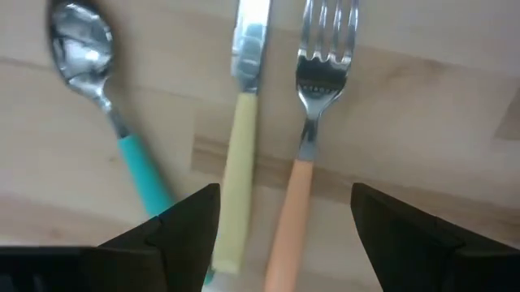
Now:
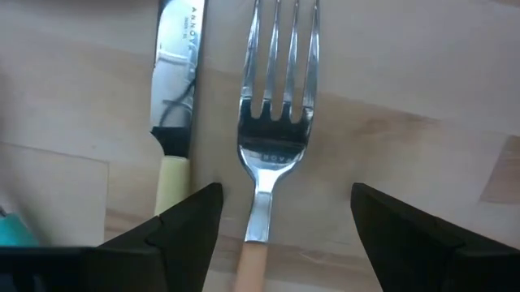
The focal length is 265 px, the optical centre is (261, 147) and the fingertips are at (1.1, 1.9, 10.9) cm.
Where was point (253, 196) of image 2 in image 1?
[304, 123]
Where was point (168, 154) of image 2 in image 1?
[242, 91]
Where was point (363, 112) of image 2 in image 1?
[393, 60]
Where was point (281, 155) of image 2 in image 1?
[326, 93]
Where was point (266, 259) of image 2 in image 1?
[312, 177]
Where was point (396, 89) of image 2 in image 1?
[419, 41]
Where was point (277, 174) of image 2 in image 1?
[322, 107]
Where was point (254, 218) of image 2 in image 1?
[304, 142]
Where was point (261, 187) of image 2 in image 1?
[310, 116]
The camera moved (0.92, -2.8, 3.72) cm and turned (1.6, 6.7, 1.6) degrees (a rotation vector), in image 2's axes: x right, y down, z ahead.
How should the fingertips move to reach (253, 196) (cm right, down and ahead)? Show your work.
Same point in image 1: (304, 123)
Lens distortion: small
With the camera's turn undone = (304, 123) rotated by (-1.6, -6.7, -1.6) degrees = (272, 130)
Disparity in y = 130 - 196 = -66 px
Pixels from centre = 130 - 147 = -17 px
Depth = (focal length * move down - pixels from centre * move ahead) / disparity = (265 * (-2.8) - (-17) * 3.72) / (-66) = (-742 - (-63.24)) / (-66) = -678.76 / (-66) = 10.3 cm
Right of the camera = (x - centre x) * depth / focal length = (253 - 261) * 10.3 / 265 = -0.3 cm
Down from the camera = (y - centre y) * depth / focal length = (196 - 147) * 10.3 / 265 = 1.9 cm
From the fingertips = (right, down, depth) - fingertips = (-0.3, 1.9, 10.3) - (1.1, 1.9, 10.9) = (-1.4, 0.0, -0.6) cm
Between the fingers? yes
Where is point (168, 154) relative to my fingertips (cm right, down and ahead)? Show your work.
Same point in image 1: (242, 91)
Lens distortion: small
With the camera's turn undone = (242, 91) rotated by (-1.6, -6.7, -1.6) degrees = (209, 99)
Disparity in y = 99 - 154 = -55 px
Pixels from centre = 99 - 147 = -48 px
Depth = (focal length * move down - pixels from centre * move ahead) / disparity = (265 * (-2.8) - (-48) * 3.72) / (-55) = (-742 - (-178.56)) / (-55) = -563.44 / (-55) = 10.2 cm
Right of the camera = (x - centre x) * depth / focal length = (168 - 261) * 10.2 / 265 = -3.6 cm
Down from the camera = (y - centre y) * depth / focal length = (154 - 147) * 10.2 / 265 = 0.3 cm
From the fingertips = (right, down, depth) - fingertips = (-3.6, 0.3, 10.2) - (1.1, 1.9, 10.9) = (-4.7, -1.6, -0.7) cm
Between the fingers? maybe
